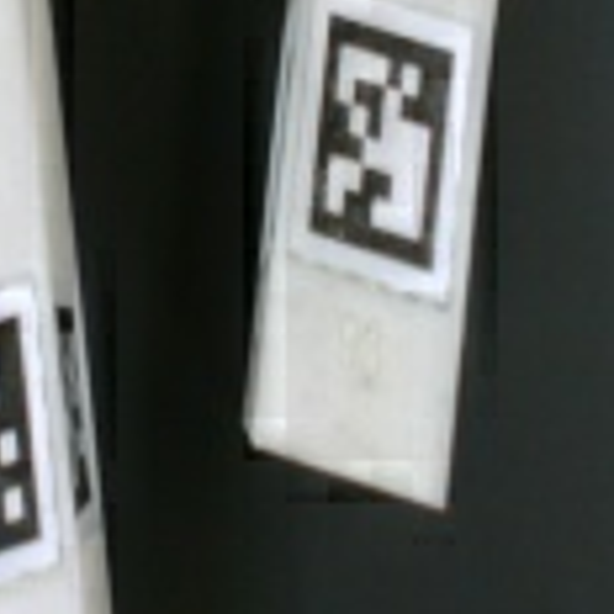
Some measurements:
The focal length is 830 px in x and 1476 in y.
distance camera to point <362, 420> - 0.13m
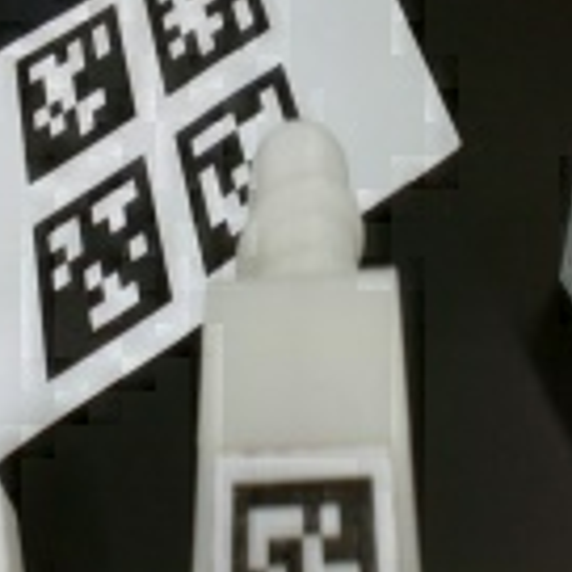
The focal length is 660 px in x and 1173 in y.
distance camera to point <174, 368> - 0.23m
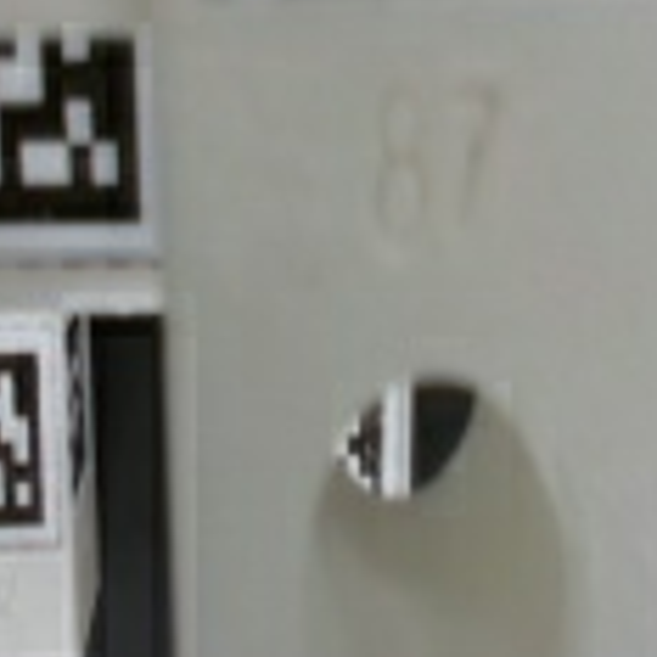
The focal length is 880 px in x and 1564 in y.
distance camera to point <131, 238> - 0.10m
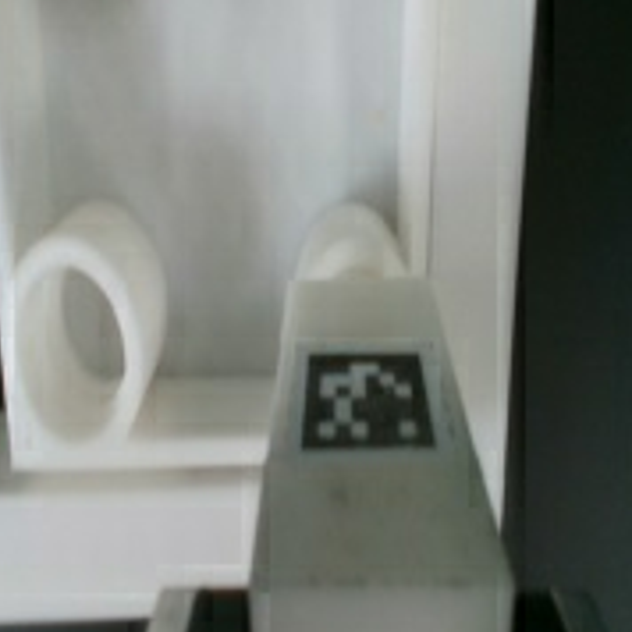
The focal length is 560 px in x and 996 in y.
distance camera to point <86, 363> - 0.17m
